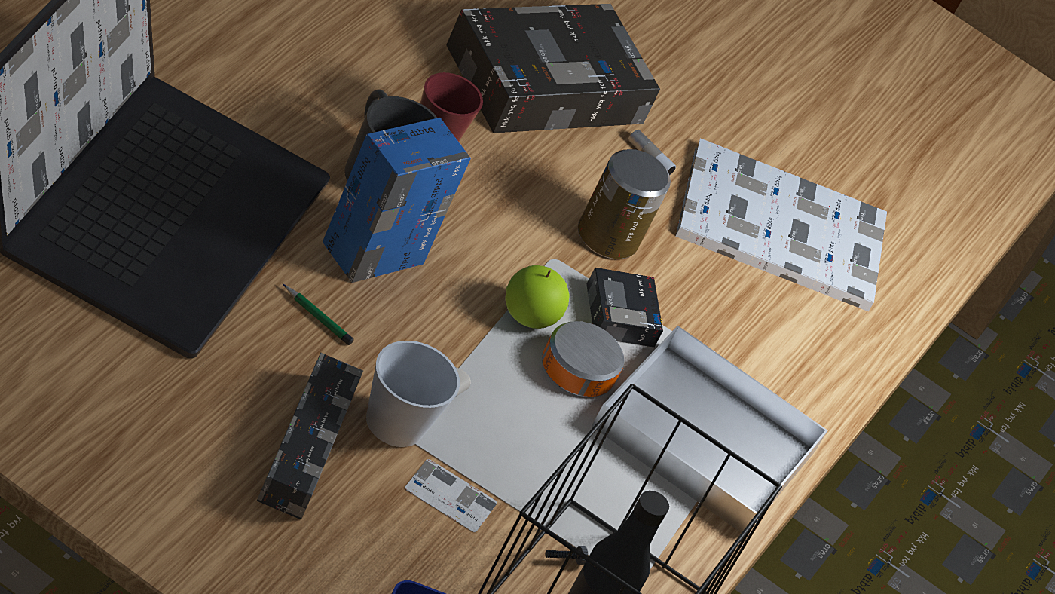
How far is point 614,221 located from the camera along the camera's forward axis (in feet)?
11.234

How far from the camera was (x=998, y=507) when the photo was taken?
4.566 metres

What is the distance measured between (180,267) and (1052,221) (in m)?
1.824

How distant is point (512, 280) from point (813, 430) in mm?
368

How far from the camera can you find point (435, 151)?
323.4 cm

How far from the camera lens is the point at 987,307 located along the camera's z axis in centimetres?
476.6

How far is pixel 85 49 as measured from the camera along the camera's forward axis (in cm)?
322.1

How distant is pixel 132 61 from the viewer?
333.9cm

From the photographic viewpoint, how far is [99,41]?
10.655 feet

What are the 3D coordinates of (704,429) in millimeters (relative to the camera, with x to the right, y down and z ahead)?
(192, 143, 3323)

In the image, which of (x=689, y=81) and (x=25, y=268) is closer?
(x=25, y=268)

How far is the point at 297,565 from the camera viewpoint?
9.870 feet

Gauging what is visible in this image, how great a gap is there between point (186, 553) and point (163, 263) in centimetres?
37.5

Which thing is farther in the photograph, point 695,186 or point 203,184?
point 695,186

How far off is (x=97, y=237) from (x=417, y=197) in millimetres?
338

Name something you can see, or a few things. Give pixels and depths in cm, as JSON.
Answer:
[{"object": "box", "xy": [310, 436], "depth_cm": 307.7}, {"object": "battery", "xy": [650, 149], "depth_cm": 359.6}]

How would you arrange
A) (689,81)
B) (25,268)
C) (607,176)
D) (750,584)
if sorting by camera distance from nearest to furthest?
1. (25,268)
2. (607,176)
3. (689,81)
4. (750,584)

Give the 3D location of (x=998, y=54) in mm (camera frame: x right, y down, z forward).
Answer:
(613, -315, 3988)
